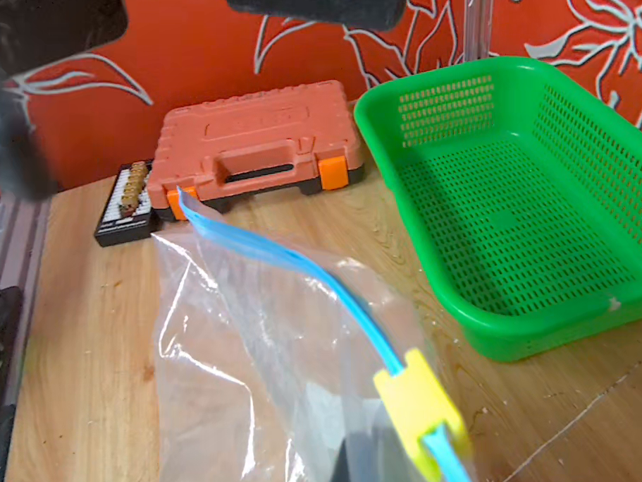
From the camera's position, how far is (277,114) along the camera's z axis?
2.204ft

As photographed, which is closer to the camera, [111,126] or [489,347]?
[489,347]

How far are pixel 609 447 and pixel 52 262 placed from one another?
61.4 cm

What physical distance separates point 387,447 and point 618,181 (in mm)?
501

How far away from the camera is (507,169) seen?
1.939 feet

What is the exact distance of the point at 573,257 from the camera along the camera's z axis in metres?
0.479

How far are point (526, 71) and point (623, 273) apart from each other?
27.3 cm

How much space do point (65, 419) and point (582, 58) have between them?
729 millimetres

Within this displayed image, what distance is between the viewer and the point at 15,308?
0.566 m

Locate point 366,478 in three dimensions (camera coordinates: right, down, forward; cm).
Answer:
(0.8, 3.6, 8.3)

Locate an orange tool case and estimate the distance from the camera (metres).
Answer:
(256,148), 0.620 metres

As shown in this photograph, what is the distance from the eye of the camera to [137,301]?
0.550 meters

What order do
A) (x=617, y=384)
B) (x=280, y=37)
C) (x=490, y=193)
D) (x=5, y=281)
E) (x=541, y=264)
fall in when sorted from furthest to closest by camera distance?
(x=280, y=37)
(x=5, y=281)
(x=490, y=193)
(x=541, y=264)
(x=617, y=384)

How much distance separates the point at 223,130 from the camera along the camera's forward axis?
66.7cm

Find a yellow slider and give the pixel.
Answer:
(414, 415)

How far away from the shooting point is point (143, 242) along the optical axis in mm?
615

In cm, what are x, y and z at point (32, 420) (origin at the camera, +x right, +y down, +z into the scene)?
(-25.4, 14.6, 47.2)

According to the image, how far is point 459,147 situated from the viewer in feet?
2.092

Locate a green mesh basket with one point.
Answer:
(535,207)

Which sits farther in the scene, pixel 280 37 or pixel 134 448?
pixel 280 37
